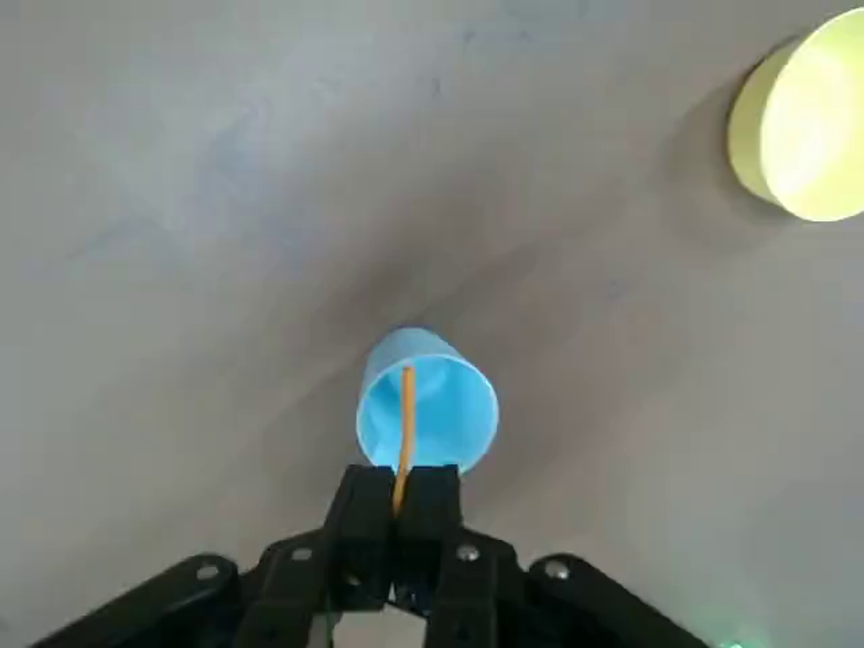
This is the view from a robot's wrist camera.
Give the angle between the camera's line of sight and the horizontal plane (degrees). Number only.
69
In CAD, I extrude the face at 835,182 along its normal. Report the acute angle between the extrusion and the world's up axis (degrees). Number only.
70
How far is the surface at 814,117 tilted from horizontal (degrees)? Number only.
3
